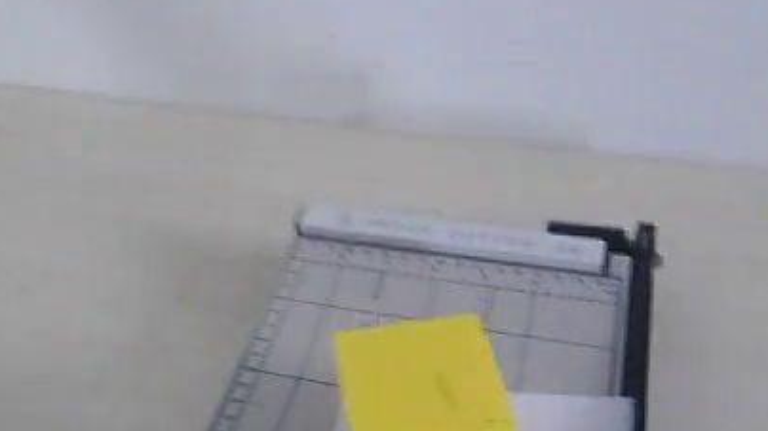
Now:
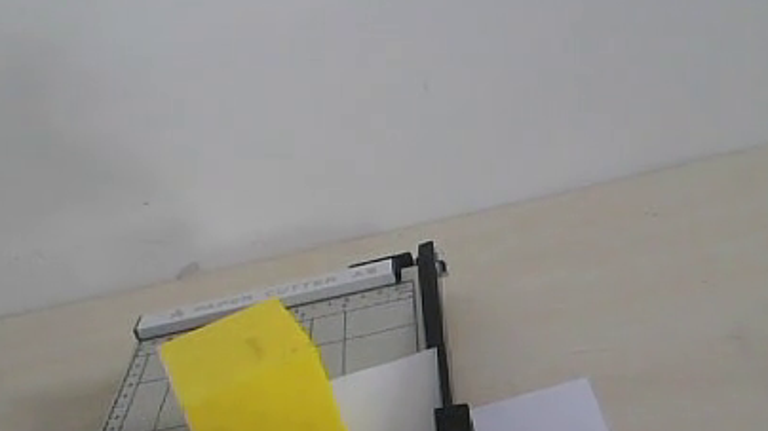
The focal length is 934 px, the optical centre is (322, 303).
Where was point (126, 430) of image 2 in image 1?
[271, 363]
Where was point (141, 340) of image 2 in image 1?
[302, 236]
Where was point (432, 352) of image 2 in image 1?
[628, 404]
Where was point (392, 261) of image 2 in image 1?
[603, 241]
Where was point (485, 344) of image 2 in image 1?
[679, 373]
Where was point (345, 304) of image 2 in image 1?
[536, 281]
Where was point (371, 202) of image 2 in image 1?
[594, 117]
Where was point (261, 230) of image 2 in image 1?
[457, 108]
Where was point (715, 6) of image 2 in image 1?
out of view
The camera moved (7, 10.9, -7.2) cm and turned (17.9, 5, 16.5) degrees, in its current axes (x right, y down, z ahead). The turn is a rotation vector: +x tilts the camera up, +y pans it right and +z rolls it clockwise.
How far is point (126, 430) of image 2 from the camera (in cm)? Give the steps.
Match in image 1: (271, 363)
Lens distortion: small
With the camera's turn undone = (271, 363) rotated by (-17.9, -5, -16.5) degrees = (247, 696)
Shift in y = 696 - 430 = 266 px
Pixels from centre = 696 - 303 = 393 px
Depth = (focal length * move down - pixels from centre * move ahead) / shift = (934 * 10.9 - 393 * (-7.2)) / 266 = (10180.6 - (-2829.6)) / 266 = 13010.2 / 266 = 48.9 cm
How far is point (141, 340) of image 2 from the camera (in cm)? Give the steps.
Match in image 1: (302, 236)
Lens distortion: small
With the camera's turn undone = (302, 236) rotated by (-17.9, -5, -16.5) degrees = (243, 550)
Shift in y = 550 - 340 = 210 px
Pixels from centre = 550 - 303 = 247 px
Depth = (focal length * move down - pixels from centre * move ahead) / shift = (934 * 10.9 - 247 * (-7.2)) / 210 = (10180.6 - (-1778.4)) / 210 = 11959 / 210 = 56.9 cm
